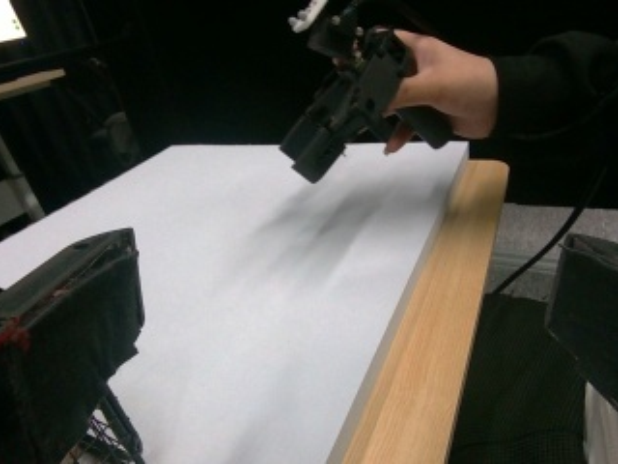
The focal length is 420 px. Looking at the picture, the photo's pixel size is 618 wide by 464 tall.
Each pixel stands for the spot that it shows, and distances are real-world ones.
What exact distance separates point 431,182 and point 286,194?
16.3 centimetres

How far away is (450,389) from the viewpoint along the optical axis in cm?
25.5

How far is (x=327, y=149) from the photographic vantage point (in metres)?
0.319

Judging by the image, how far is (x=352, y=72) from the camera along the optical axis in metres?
0.333

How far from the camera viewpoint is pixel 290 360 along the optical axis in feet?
0.891

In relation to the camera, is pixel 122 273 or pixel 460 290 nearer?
pixel 122 273

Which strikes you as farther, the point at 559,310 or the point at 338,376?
the point at 338,376

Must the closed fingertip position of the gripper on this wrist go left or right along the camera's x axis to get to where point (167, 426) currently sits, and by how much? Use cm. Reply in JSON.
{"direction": "left", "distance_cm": 9.2}

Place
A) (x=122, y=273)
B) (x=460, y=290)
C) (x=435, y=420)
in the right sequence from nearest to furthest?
(x=122, y=273), (x=435, y=420), (x=460, y=290)

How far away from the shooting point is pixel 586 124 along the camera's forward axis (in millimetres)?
345

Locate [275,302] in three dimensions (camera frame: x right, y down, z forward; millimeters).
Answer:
(-26, 55, 326)

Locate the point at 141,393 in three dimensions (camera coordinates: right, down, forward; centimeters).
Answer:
(-10.8, 10.4, 26.8)

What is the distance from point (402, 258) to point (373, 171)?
18.7cm

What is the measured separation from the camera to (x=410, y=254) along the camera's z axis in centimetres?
35.0

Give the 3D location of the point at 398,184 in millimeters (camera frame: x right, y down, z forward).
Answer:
(99, -52, 465)

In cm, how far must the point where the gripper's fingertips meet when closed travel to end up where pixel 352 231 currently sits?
28.5

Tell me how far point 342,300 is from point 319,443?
0.114 m

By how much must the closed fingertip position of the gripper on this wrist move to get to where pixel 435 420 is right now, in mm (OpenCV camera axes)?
(64, 100, 126)

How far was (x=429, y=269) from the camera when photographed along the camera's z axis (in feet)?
1.163

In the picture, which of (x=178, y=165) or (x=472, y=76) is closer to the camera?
(x=472, y=76)

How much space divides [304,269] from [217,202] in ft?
0.654

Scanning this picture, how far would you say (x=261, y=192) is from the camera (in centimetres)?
51.3

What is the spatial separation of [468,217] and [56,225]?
0.498 meters

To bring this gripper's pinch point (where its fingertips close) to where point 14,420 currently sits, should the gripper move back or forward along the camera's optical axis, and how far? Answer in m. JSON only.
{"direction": "back", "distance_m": 0.055}

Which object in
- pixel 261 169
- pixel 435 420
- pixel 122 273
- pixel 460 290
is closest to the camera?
pixel 122 273

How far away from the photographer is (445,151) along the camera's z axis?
0.519 m

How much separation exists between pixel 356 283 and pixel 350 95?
0.470 ft
